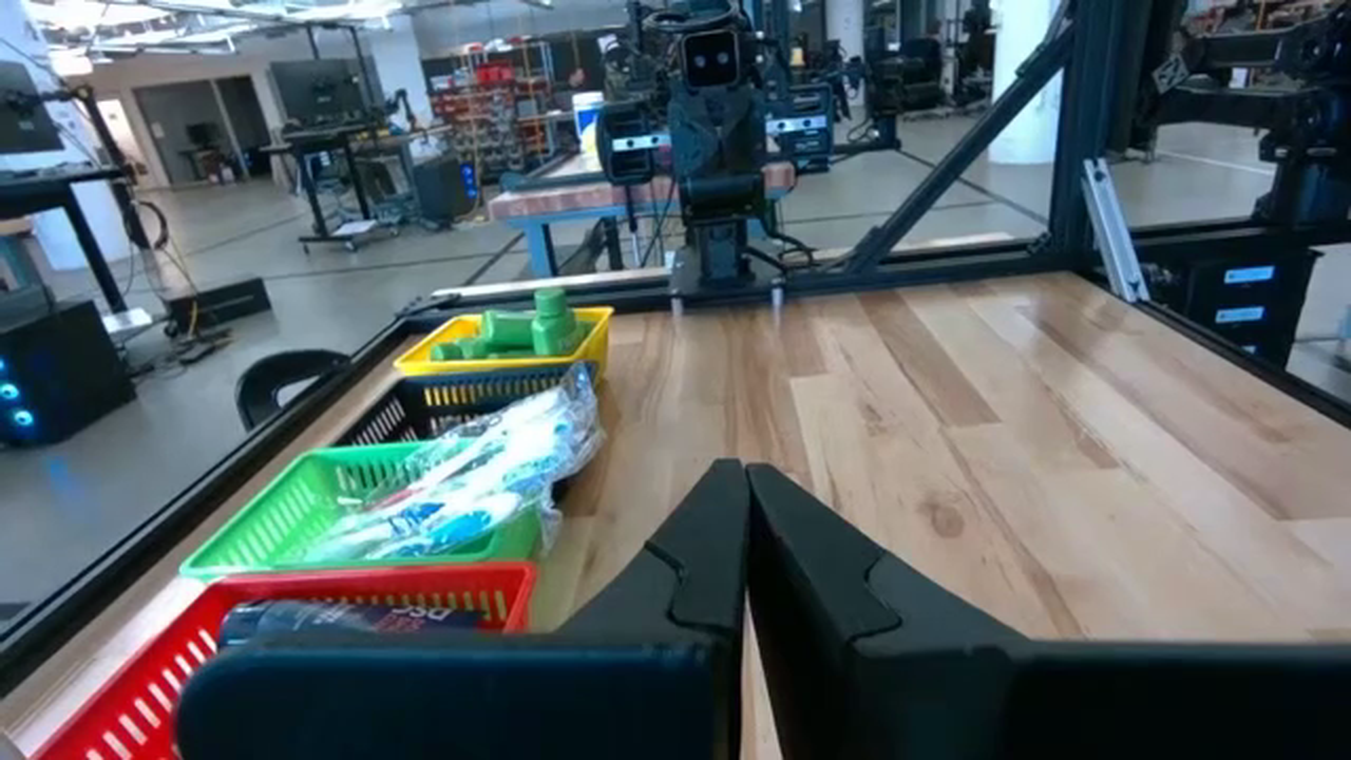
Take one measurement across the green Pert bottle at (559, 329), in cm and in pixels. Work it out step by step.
Actual size ≈ 5.2 cm
Edge pixels: (559, 288), (559, 355)
Size in pixels = 355 − 288 = 67 px
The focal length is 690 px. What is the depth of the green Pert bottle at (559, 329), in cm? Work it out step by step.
Depth = focal length × actual size / size in pixels = 690 × 5.2 / 67 = 53.6 cm
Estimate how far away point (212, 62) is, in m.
4.26
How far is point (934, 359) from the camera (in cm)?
56.6
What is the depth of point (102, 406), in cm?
320.5
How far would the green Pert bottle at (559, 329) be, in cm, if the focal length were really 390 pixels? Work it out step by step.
Depth = focal length × actual size / size in pixels = 390 × 5.2 / 67 = 30.3 cm
